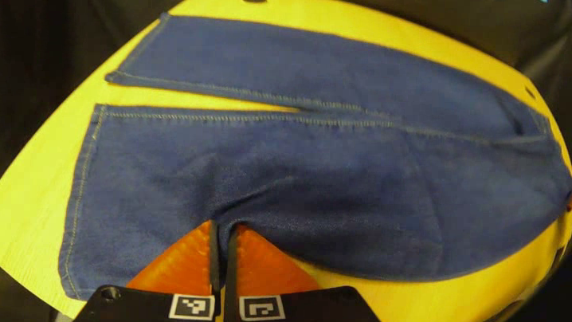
**Question:** Of the yellow wooden table at pixel [37, 208] and the point at [409, 72], which is a longer way from the camera?
**Answer:** the point at [409, 72]

**Question:** Please tell me the depth of the point at [197, 169] as seen from the camera.
**Answer:** 16.8 centimetres

**Question:** Of the two, the point at [209, 30] and the point at [401, 33], which one is farther back?
**Answer:** the point at [401, 33]

**Question:** How far away does the point at [174, 61] sit from the point where this was shot?
**Answer:** 23.0 centimetres

**Question:** Distance from the point at [174, 61] to the yellow wooden table at pixel [37, 208]?
**Answer:** 21.1 centimetres

**Question:** How far away does the point at [375, 150] sit from the point where this was shot?
**Answer:** 21.0 centimetres

**Question:** Need depth of the point at [199, 96] from the camera.
**Answer:** 21.1 centimetres

